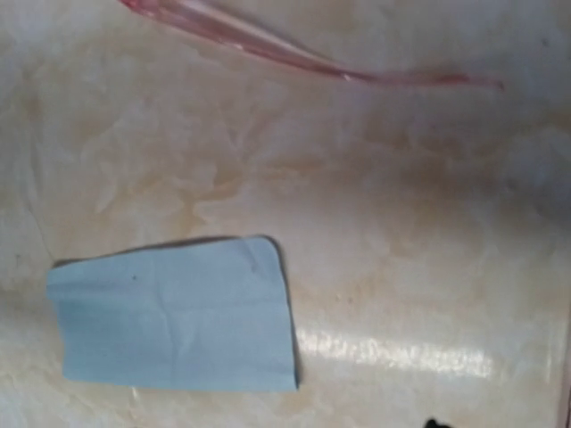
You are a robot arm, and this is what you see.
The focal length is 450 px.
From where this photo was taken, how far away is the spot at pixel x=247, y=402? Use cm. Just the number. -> 20.9
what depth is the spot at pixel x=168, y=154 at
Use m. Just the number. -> 0.203
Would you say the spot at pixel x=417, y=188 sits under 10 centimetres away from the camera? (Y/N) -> N
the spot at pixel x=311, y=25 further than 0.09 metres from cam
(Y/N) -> Y
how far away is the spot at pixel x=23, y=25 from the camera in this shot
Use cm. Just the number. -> 22.0
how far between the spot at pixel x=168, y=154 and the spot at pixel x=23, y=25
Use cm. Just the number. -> 12.0
